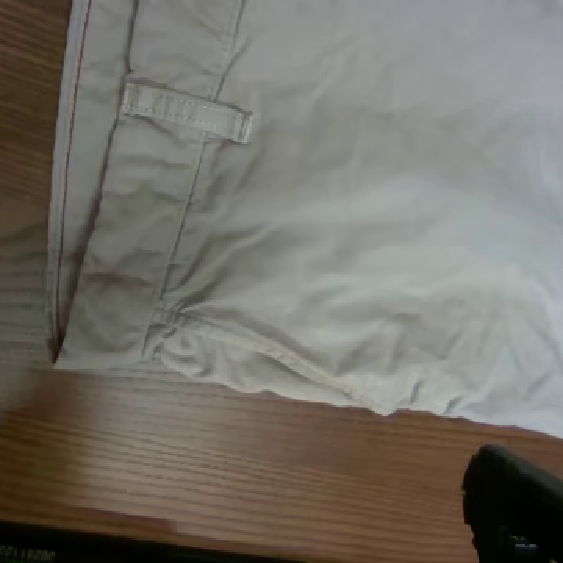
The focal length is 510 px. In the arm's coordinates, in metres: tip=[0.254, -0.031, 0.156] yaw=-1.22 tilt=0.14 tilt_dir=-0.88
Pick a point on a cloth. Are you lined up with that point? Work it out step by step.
Cloth: pixel (433, 247)
Where the gripper would land: (185, 223)
Gap right in the image: about 0.125 m
Gap up in the image: about -0.017 m
Image right, in the arm's axes = (cos(yaw), sin(yaw)) = (cos(-1.22), sin(-1.22)) = (0.344, -0.939)
Image up, in the arm's axes = (-sin(yaw), cos(yaw)) = (0.939, 0.344)
Move = gap right * image right + gap up * image up = 0.125 * (0.344, -0.939) + (-0.017) * (0.939, 0.344) = (0.027, -0.123) m
New position = tip + move = (0.254, -0.031) + (0.027, -0.123) = (0.281, -0.154) m
Length of the move = sqrt(0.027^2 + (-0.123)^2) = 0.126 m
Lined up (within 0.02 m)? 0.126 >= 0.02, so no
